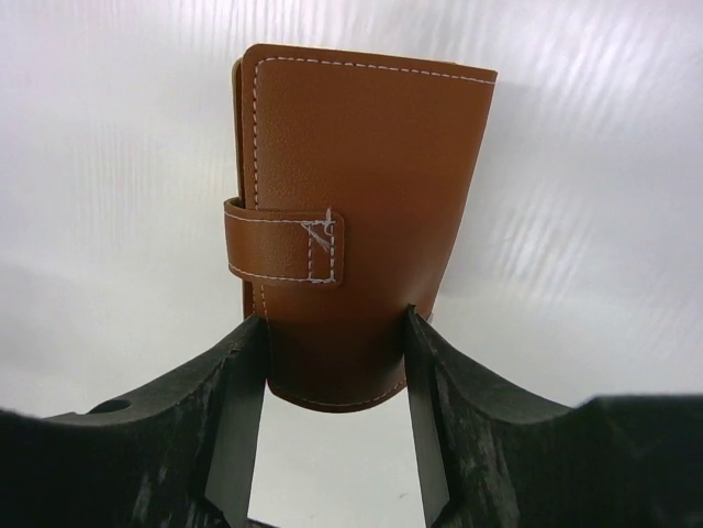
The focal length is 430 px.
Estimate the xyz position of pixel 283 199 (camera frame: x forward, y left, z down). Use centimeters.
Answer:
(11.9, 1.9, -1.8)

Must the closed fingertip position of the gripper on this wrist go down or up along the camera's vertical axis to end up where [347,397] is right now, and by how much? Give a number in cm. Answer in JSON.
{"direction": "down", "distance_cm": 2.4}

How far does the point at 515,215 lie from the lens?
17.8cm

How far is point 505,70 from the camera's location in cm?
15.8

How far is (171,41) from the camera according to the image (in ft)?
0.579

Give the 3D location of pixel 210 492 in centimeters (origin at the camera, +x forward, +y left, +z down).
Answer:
(9.0, 3.0, 4.7)

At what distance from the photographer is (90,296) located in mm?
241

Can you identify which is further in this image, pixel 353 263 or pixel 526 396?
pixel 353 263

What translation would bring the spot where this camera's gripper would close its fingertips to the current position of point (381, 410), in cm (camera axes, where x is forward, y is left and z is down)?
(8.5, -2.1, 5.9)

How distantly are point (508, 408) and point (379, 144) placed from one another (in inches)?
2.97

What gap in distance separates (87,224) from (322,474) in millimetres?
196

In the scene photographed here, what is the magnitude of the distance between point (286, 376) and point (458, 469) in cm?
7.3

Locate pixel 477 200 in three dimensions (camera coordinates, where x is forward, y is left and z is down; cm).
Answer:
(17.9, -5.1, -2.7)

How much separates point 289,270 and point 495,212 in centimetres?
9.8

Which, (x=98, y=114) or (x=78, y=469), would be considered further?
(x=98, y=114)

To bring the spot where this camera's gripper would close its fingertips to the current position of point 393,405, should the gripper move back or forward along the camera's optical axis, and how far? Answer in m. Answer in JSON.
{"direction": "forward", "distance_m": 0.082}

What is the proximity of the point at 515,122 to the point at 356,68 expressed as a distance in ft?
0.270

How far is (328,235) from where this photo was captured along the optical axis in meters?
0.121

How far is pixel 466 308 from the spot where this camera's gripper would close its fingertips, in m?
0.077

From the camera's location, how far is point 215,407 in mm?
94

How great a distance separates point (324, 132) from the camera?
0.372ft

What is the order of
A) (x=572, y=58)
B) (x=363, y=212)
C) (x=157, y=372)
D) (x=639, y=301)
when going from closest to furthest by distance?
(x=363, y=212)
(x=572, y=58)
(x=639, y=301)
(x=157, y=372)

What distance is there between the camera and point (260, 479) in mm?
277

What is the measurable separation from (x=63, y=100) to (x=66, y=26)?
3.2cm

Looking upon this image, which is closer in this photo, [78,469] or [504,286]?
[78,469]

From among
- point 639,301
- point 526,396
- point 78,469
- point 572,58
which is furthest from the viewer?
point 639,301

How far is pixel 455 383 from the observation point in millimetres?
86
